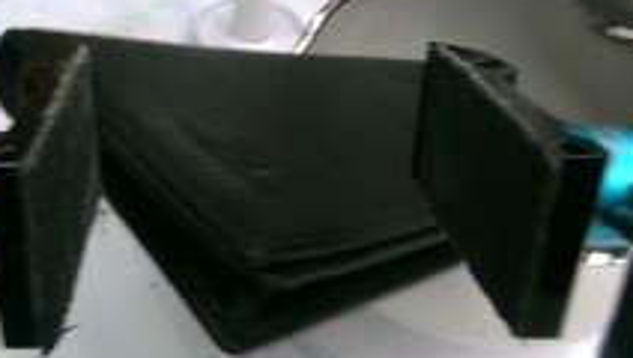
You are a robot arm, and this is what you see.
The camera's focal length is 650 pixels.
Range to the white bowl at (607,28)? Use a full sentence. From the look of it, the white bowl at (607,28) is 19.4 cm from the camera.
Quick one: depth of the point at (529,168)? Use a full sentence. Measured from the camera, the point at (529,168) is 8.7 cm away.
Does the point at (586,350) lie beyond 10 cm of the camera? Yes.
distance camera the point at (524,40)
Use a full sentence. The point at (524,40) is at a depth of 25.2 cm.
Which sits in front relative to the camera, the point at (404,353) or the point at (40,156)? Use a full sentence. When the point at (404,353) and the point at (40,156) are compared by distance to the camera, the closer is the point at (40,156).
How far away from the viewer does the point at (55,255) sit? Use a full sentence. The point at (55,255) sits 8.0 cm from the camera.
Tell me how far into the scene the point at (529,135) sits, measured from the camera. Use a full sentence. Measured from the camera, the point at (529,135) is 8.6 cm away.
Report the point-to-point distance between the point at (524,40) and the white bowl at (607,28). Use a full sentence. From the point at (524,40) to the white bowl at (607,28) it is 5.9 cm.
